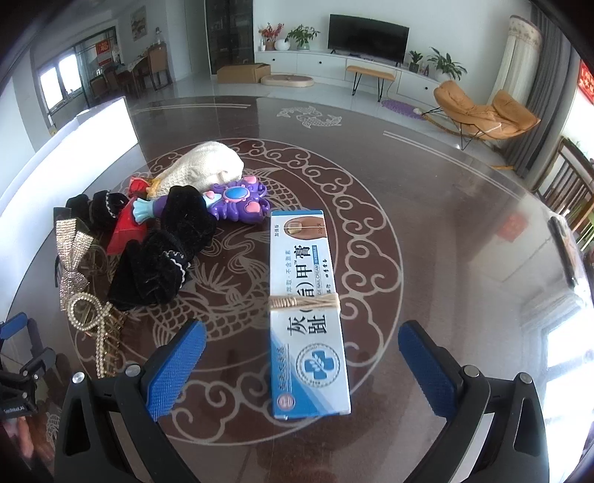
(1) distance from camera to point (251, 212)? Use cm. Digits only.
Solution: 18.0
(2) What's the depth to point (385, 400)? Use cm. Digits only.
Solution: 11.8
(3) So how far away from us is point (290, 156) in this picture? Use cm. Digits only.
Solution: 25.6
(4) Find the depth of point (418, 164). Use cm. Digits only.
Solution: 26.7
